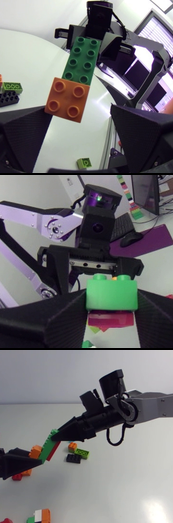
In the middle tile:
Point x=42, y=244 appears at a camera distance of 1.733 meters.
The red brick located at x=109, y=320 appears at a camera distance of 0.100 meters.
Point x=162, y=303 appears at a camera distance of 0.064 meters.
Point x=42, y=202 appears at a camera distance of 1.933 meters.
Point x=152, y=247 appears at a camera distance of 0.618 meters.
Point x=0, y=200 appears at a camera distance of 1.299 meters.
